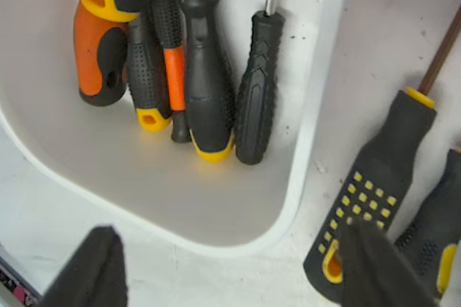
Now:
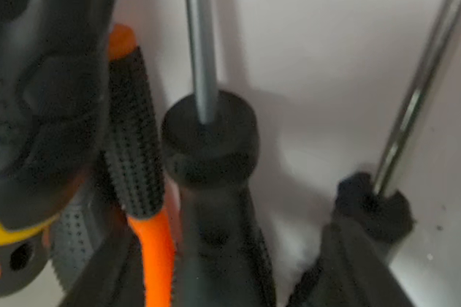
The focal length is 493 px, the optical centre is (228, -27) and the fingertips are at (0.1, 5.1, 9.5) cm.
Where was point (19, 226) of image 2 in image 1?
[124, 9]
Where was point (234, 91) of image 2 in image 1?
out of view
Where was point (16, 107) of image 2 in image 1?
out of view
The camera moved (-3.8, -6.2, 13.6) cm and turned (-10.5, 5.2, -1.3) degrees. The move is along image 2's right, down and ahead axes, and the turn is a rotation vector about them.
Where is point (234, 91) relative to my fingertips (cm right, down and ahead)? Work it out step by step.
Same point in image 1: out of view, so can't triangulate
Depth by eye ≈ 11.5 cm
Right of the camera ≈ 0.1 cm
Down from the camera ≈ 2.6 cm
Offset = (right, down, depth) - fingertips = (0.1, 2.6, 11.5) - (0.1, 5.1, 9.5) = (0.0, -2.5, 2.0) cm
If I closed now, would that point be between the fingertips? no
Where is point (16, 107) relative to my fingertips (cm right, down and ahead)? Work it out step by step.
Same point in image 1: out of view, so can't triangulate
Depth by eye ≈ 8.3 cm
Right of the camera ≈ -3.6 cm
Down from the camera ≈ 2.1 cm
Offset = (right, down, depth) - fingertips = (-3.6, 2.1, 8.3) - (0.1, 5.1, 9.5) = (-3.7, -3.0, -1.2) cm
If I closed now, would that point be between the fingertips? no
